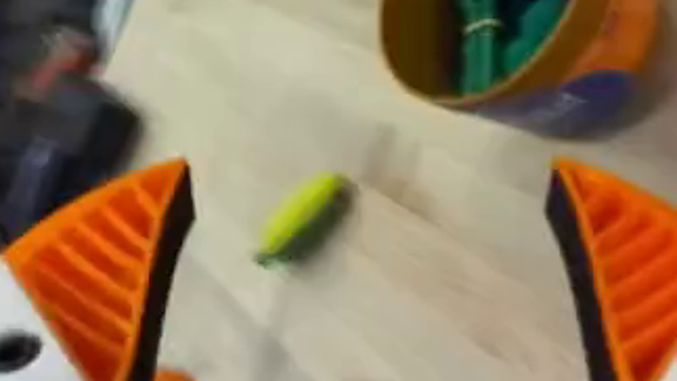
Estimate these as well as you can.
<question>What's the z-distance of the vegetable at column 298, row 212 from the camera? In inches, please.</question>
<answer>Estimated at 22.6 in.</answer>
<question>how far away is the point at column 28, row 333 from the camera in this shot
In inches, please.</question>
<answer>4.9 in or so.</answer>
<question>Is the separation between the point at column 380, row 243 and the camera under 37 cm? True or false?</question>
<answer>false</answer>
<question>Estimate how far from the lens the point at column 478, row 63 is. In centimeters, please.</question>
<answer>I'd estimate 42.4 cm.</answer>
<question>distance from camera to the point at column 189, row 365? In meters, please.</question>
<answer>0.685 m, roughly.</answer>
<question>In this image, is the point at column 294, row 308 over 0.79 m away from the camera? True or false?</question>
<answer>false</answer>
